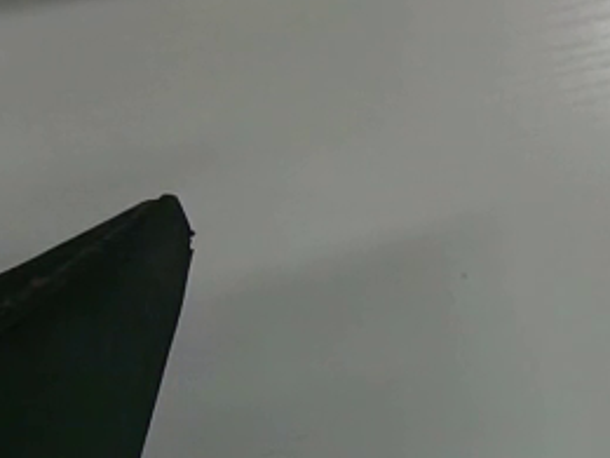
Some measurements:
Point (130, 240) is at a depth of 136 mm.
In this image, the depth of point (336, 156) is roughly 296 mm.
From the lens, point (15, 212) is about 314 mm away.
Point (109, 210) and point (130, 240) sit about 177 mm from each other.
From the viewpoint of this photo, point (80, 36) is 304 mm away.
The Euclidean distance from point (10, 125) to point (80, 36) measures 36 mm.
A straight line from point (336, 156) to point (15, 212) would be 103 mm long.
